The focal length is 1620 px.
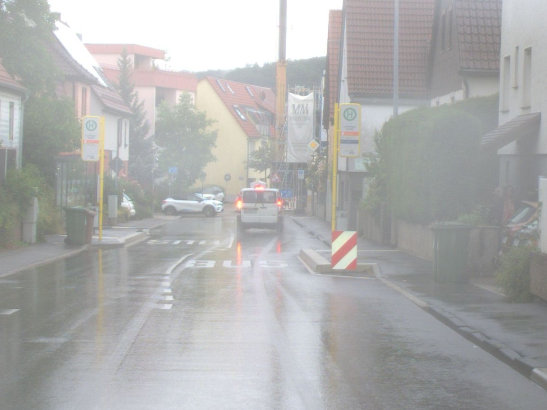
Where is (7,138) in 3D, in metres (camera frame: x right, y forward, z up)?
(-7.58, 46.18, 1.87)

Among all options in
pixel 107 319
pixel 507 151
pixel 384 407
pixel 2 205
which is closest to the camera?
pixel 384 407

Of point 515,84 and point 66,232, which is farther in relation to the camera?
point 66,232

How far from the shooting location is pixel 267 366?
104 ft

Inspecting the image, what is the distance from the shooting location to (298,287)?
104 ft

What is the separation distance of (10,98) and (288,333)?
23.4 meters

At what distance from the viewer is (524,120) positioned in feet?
126

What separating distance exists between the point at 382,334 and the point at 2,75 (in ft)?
71.1

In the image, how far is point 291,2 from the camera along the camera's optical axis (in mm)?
31772

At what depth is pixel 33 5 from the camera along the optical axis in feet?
198

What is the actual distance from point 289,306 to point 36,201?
14006mm

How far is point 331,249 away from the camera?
31.8 m

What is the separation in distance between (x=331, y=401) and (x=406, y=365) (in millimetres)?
1615

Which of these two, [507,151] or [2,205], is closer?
[507,151]

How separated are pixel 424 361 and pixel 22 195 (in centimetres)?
1395

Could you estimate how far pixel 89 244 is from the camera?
45996mm

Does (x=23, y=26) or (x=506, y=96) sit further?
(x=23, y=26)

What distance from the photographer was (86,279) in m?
46.0

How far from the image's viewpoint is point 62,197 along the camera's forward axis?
164 feet

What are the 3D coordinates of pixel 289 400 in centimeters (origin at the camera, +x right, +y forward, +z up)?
(31, 3168, -380)

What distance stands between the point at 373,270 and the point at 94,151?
21231mm

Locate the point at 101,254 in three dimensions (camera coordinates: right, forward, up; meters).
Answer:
(-4.93, 46.51, -1.41)

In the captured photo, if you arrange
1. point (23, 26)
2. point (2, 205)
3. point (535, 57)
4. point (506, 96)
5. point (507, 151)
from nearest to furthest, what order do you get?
point (507, 151)
point (535, 57)
point (2, 205)
point (506, 96)
point (23, 26)
